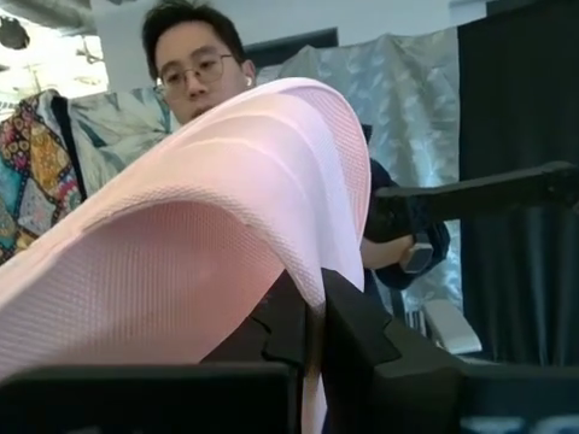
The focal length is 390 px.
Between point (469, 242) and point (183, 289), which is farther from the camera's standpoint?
point (469, 242)

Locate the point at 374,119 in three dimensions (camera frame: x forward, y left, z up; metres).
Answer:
(1.963, -0.422, 0.483)

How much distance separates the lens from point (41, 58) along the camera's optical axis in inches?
143.10

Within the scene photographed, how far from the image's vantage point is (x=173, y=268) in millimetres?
132

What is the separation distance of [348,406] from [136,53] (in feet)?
11.63

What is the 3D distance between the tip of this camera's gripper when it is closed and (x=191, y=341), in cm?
5.9

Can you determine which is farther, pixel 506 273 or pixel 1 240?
pixel 1 240

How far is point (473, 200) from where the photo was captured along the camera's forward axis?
23.36 inches

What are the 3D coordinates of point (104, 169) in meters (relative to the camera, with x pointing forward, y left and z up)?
(1.946, 0.935, 0.240)

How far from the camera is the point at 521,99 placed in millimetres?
1744

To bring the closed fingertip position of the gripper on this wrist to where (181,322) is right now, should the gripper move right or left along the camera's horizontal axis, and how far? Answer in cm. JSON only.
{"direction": "left", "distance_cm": 4.6}

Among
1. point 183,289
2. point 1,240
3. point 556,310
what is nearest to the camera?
point 183,289

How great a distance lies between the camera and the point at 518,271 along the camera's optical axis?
6.184 ft

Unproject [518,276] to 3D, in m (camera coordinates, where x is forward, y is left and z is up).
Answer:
(1.890, -1.097, -0.287)

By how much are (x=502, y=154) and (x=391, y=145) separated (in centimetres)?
50.1

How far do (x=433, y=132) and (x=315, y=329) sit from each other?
6.737 ft

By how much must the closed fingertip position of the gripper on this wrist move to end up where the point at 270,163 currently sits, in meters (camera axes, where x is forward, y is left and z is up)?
(0.002, 0.013, 0.035)

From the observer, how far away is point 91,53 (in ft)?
11.82

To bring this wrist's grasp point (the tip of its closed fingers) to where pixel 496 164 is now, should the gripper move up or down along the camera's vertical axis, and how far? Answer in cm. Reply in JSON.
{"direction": "up", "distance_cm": 26.2}

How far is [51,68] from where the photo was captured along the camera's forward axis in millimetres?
3650

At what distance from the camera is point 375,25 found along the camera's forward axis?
2404 millimetres

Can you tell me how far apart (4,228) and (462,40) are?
2.74 m

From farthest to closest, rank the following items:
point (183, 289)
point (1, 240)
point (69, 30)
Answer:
point (69, 30)
point (1, 240)
point (183, 289)

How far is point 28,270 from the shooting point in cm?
10.1

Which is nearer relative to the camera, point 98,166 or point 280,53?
point 98,166

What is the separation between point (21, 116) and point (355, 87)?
5.651 feet

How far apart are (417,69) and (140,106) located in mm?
1366
